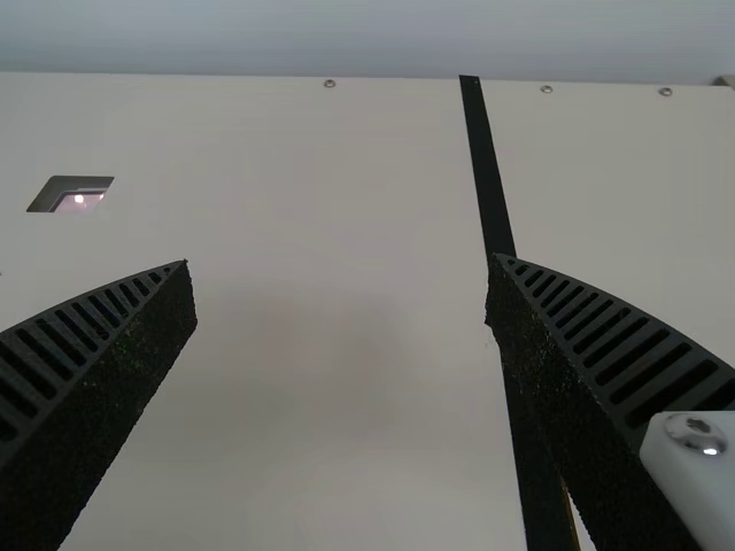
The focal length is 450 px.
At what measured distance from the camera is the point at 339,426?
0.269m

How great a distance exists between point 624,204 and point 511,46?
25.8cm

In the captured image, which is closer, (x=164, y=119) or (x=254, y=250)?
(x=254, y=250)

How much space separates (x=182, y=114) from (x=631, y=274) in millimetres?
448

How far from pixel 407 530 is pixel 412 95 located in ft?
1.387

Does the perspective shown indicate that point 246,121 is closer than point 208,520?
No

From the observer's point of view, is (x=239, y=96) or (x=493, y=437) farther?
(x=239, y=96)

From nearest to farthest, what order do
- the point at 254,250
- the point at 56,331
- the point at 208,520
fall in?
the point at 56,331, the point at 208,520, the point at 254,250

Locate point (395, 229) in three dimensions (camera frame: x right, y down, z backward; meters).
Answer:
(0.022, -0.038, -0.371)

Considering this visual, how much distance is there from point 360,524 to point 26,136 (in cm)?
47.9

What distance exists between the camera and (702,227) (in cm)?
37.0

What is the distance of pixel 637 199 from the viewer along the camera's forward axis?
39.0 cm

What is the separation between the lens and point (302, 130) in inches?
17.85

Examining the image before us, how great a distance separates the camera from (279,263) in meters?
0.347

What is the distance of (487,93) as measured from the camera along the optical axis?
497mm

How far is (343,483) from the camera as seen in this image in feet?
0.818

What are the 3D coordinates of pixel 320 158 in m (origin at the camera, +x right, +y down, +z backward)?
(-0.045, -0.109, -0.426)

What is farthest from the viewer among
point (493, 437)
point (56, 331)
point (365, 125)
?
point (365, 125)

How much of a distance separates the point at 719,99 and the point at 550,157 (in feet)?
0.785

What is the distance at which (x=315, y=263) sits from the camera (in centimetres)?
34.8

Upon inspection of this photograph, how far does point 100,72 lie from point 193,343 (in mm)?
463

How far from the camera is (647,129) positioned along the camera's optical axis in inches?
17.91

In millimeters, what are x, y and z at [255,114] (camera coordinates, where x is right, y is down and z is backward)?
(-118, -168, -469)
